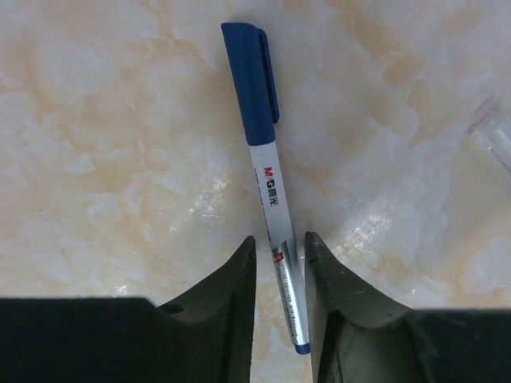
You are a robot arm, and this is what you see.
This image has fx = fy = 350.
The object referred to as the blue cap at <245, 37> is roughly 40 mm long.
